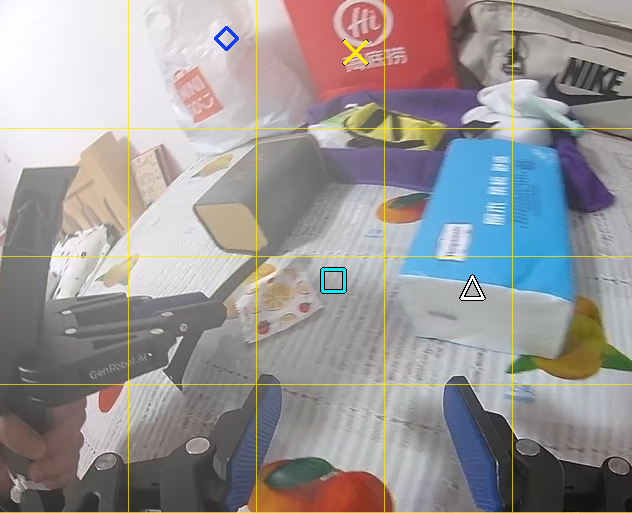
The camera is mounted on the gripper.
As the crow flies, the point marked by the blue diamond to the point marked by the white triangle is 19.4 inches.
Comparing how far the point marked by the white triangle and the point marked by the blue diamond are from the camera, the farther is the point marked by the blue diamond.
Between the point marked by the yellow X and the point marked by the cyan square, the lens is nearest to the point marked by the cyan square.
